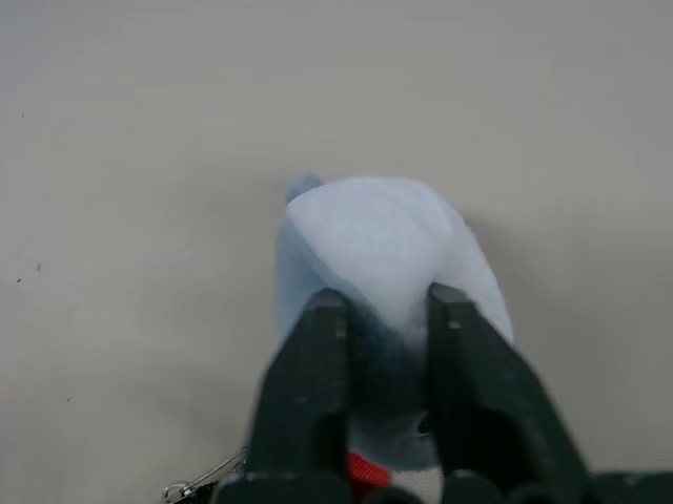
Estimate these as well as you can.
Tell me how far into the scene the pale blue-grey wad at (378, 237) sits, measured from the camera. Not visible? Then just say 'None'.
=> About 0.089 metres from the camera.
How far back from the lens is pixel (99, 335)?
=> 0.180 metres from the camera.
